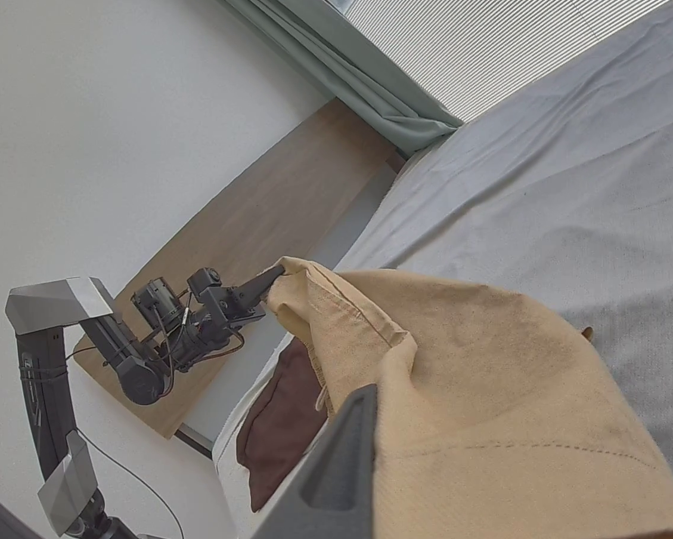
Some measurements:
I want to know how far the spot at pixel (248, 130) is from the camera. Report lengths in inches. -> About 47.2 inches from the camera.
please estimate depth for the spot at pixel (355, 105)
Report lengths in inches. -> That's 48.3 inches.
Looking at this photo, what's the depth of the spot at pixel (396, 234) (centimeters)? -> That's 85.4 centimeters.
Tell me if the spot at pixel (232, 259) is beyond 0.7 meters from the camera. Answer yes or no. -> yes
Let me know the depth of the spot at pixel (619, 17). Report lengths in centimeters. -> Maybe 52.8 centimeters.
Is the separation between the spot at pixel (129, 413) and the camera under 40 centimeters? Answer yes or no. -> no
